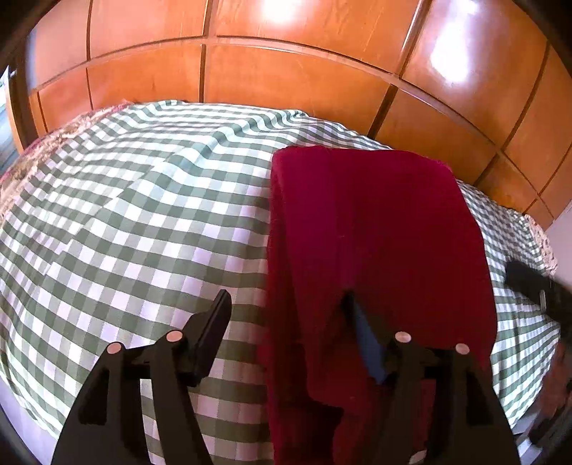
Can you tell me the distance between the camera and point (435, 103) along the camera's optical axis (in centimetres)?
32.8

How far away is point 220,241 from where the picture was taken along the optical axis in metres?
0.184

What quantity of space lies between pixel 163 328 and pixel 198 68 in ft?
1.590

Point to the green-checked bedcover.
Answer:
(143, 222)

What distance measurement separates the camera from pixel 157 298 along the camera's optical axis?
0.141 m

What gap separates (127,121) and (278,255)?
0.390 m

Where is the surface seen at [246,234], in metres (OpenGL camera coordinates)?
(-0.034, 0.005, -0.193)

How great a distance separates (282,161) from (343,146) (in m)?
0.234

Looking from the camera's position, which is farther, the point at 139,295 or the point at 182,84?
the point at 182,84

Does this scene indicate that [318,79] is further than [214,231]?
Yes

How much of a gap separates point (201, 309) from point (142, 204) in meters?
0.123

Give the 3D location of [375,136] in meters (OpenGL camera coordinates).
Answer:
(0.209, 0.237, -0.432)

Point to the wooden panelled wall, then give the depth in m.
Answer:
(286, 79), 0.358 m

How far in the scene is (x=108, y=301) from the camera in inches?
4.96

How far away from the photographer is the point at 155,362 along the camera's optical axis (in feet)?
0.213

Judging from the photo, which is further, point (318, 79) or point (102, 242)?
point (318, 79)

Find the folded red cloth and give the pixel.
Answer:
(375, 233)

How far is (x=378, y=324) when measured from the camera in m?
0.082

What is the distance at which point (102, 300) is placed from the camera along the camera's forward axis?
0.124 meters

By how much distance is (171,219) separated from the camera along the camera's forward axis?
18.6cm
